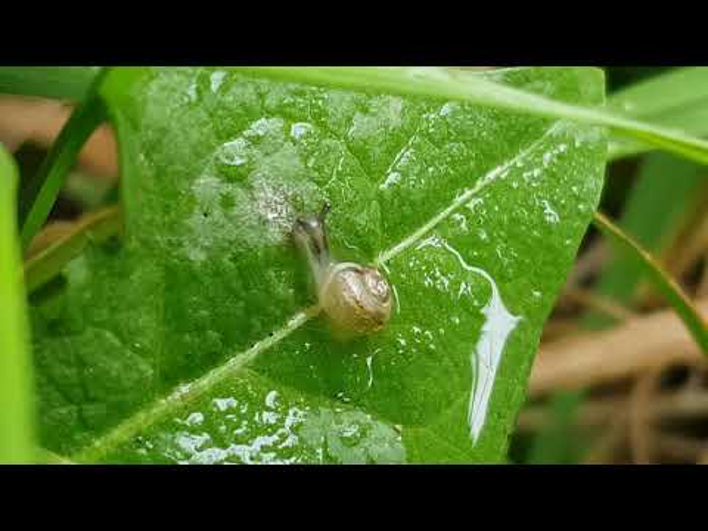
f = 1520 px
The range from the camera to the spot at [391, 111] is 0.108 metres.
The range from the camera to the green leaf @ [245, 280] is 0.103 metres.
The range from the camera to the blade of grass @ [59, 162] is 0.106 metres.
